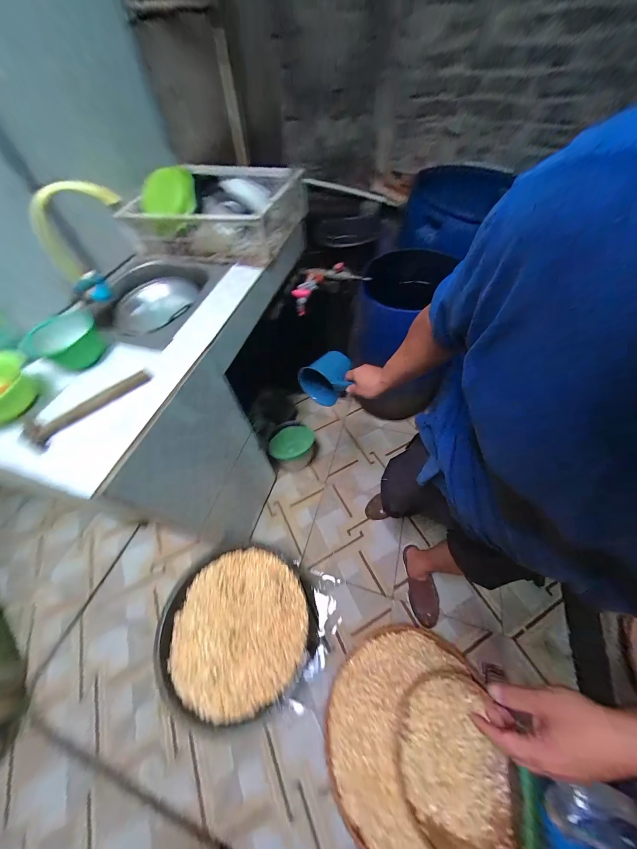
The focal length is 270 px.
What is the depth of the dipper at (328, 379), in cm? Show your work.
Opposite edges: (328, 351), (328, 407)
Real size parallel to the image plane ≈ 16.2 cm
Size in the image = 407 - 351 = 56 px
Distance = focal length · real size / size in the image = 270 · 16.2 / 56 = 78.1 cm
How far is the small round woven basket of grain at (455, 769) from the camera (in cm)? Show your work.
Opposite edges: (445, 668), (461, 848)
Real size parallel to the image plane ≈ 51.0 cm
Size in the image = √((461 - 445)² + (848 - 668)²) = 181 px
Distance = focal length · real size / size in the image = 270 · 51.0 / 181 = 76.1 cm
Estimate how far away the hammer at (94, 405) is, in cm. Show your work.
Opposite edges: (23, 433), (151, 379)
Real size parallel to the image plane ≈ 29.5 cm
Size in the image = √((151 - 23)² + (433 - 379)²) = 139 px
Distance = focal length · real size / size in the image = 270 · 29.5 / 139 = 57.3 cm
